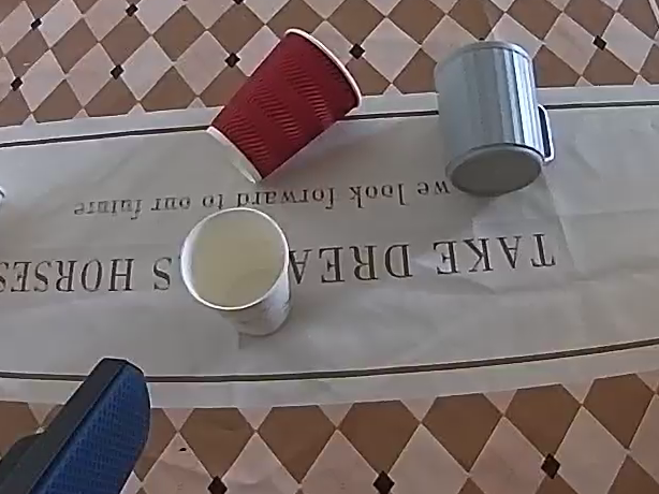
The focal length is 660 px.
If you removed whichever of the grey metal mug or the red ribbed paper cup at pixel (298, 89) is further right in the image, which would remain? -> the red ribbed paper cup
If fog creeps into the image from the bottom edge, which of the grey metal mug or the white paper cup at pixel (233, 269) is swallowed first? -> the white paper cup
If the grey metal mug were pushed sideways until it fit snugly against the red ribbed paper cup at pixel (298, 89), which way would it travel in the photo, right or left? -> left
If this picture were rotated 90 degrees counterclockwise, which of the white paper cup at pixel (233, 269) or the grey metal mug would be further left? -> the grey metal mug
